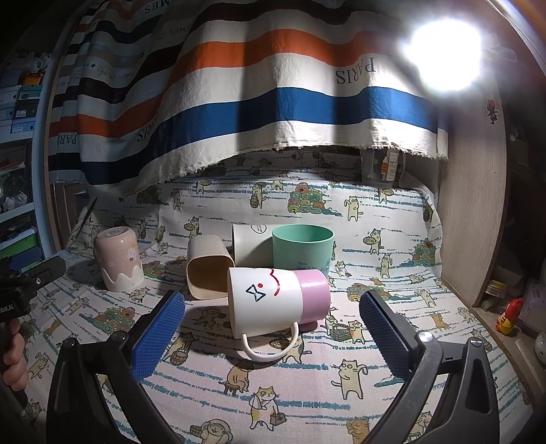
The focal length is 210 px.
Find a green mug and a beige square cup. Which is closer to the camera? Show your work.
Green mug: at (300, 245), depth: about 26.8 cm
Beige square cup: at (211, 282), depth: about 31.7 cm
Compare the depths: 26.8 < 31.7
Closer: green mug
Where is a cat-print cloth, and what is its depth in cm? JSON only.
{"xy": [328, 392], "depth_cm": 14.5}
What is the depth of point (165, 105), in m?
0.309
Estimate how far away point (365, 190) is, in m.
0.392
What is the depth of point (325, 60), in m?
0.320
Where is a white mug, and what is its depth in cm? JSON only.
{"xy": [268, 299], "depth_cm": 19.2}
